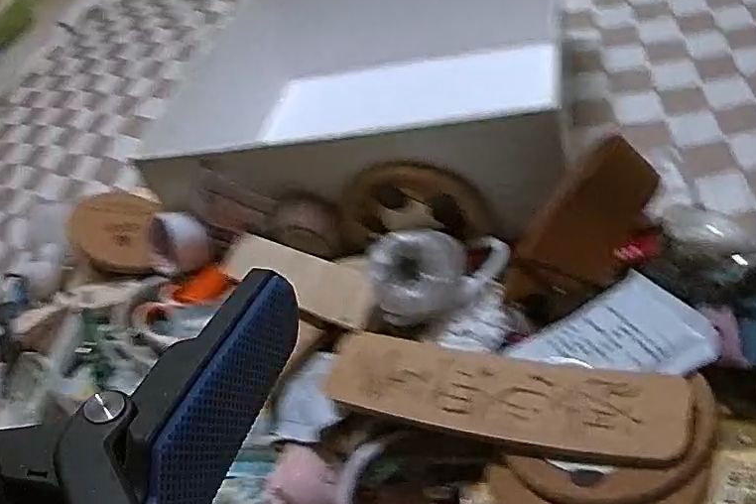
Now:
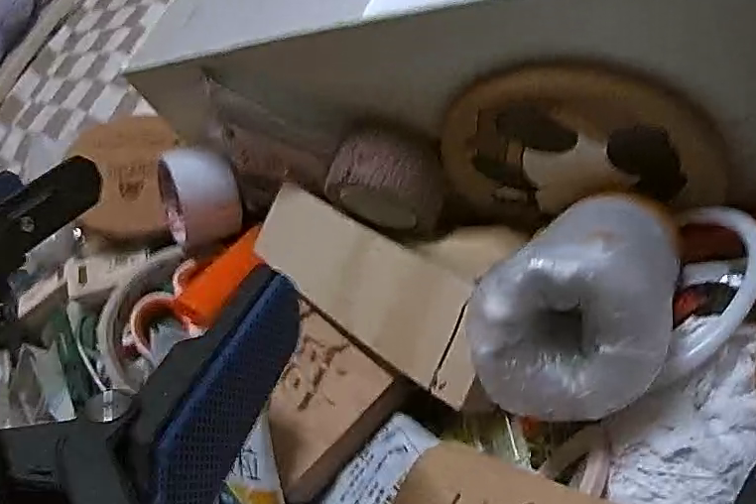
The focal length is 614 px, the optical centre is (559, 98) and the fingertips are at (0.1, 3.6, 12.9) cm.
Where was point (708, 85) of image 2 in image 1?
[475, 176]
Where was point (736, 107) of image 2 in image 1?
[489, 188]
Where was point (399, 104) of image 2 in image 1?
[320, 185]
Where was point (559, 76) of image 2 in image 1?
[402, 170]
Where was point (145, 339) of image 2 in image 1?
[153, 328]
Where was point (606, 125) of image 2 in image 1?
[426, 194]
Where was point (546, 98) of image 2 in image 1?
[396, 181]
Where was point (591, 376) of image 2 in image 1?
[422, 289]
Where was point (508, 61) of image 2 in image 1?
[378, 162]
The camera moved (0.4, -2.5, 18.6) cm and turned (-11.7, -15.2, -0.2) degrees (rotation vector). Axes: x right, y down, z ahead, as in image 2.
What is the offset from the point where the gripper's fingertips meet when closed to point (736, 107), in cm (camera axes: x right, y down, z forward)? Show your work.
Same point in image 1: (489, 188)
Lens distortion: too large to triangulate
Depth: about 16.7 cm
Right of the camera: about 5.0 cm
Down from the camera: about 0.3 cm
From the fingertips = (right, down, depth) - fingertips = (5.0, 0.3, 16.7) - (0.1, 3.6, 12.9) = (4.9, -3.3, 3.8) cm
If I closed now, would that point be between the fingertips? no
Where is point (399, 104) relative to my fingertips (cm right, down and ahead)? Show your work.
Same point in image 1: (320, 185)
Lens distortion: too large to triangulate
Depth: about 19.2 cm
Right of the camera = (x - centre x) * depth / focal length = (399 - 559) * 19.2 / 614 = -5.0 cm
Down from the camera = (y - centre y) * depth / focal length = (104 - 98) * 19.2 / 614 = 0.2 cm
From the fingertips = (right, down, depth) - fingertips = (-5.0, 0.2, 19.2) - (0.1, 3.6, 12.9) = (-5.1, -3.4, 6.3) cm
If I closed now, would that point be between the fingertips? no
